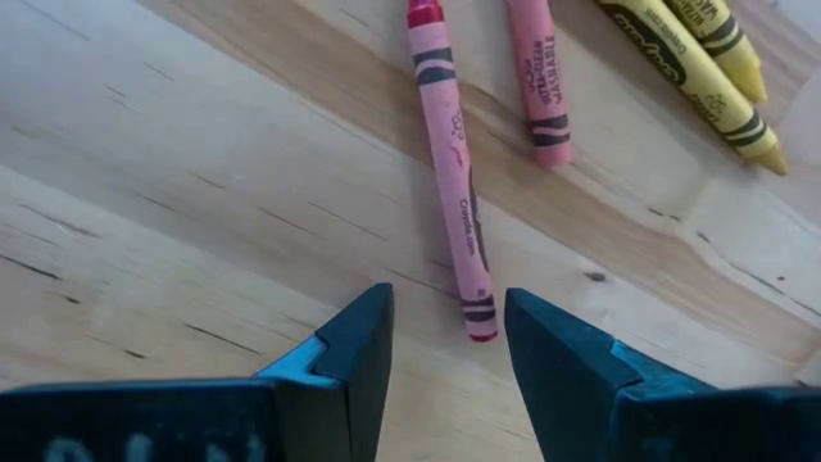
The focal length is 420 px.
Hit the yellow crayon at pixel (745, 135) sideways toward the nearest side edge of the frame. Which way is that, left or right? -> right
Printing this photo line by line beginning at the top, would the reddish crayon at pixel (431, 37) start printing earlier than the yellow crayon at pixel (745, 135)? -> yes
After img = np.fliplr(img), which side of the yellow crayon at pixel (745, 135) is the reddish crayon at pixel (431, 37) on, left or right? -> right
